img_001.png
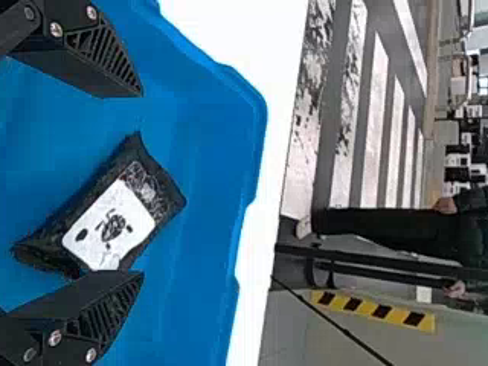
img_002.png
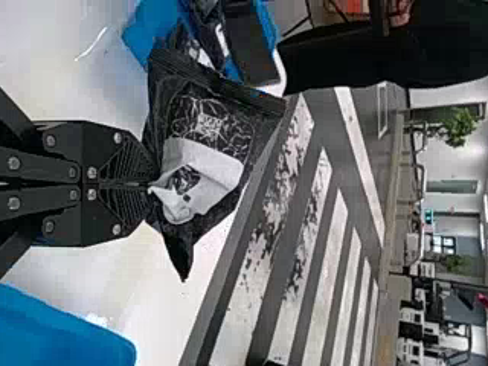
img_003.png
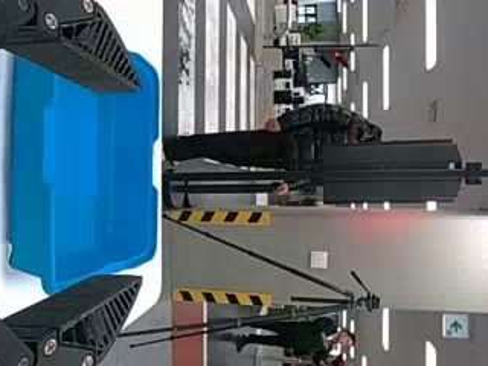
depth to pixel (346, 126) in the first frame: 285cm
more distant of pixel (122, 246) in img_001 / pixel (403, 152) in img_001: pixel (403, 152) in img_001
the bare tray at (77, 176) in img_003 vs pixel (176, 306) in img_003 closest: the bare tray at (77, 176) in img_003
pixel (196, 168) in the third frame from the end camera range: 38cm
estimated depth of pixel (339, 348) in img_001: 216cm
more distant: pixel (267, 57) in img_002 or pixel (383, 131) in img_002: pixel (383, 131) in img_002
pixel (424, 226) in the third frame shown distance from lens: 233cm
